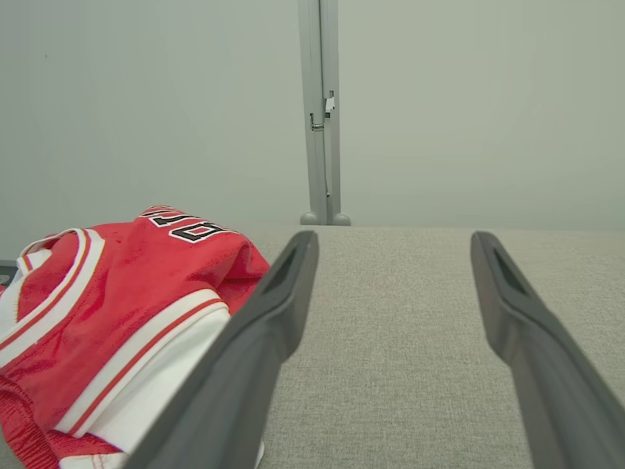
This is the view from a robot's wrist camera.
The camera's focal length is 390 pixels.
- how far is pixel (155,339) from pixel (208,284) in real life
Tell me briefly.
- Somewhere around 2.0 inches.
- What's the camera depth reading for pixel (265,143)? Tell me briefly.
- Roughly 29.1 inches from the viewpoint.
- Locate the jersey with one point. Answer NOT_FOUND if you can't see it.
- (106,307)
